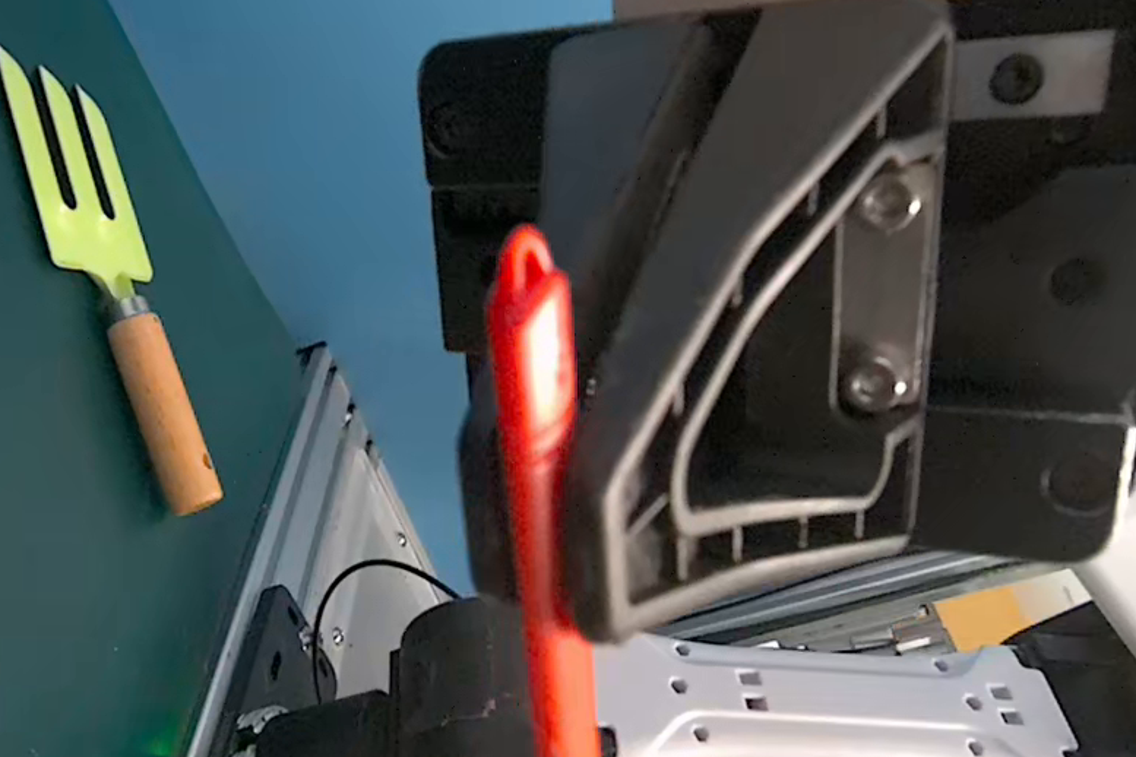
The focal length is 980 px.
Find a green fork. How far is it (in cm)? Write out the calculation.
Pixel: (92, 227)
Edges: (42, 67), (178, 513)
Span in the image = √((178 - 42)² + (513 - 67)²) = 466 px
True span ≈ 18.2 cm
Distance = focal length × true span / span in the image = 980 × 18.2 / 466 = 38.3 cm
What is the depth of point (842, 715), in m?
0.372
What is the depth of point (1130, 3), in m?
0.115
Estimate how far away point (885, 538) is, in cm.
12.5
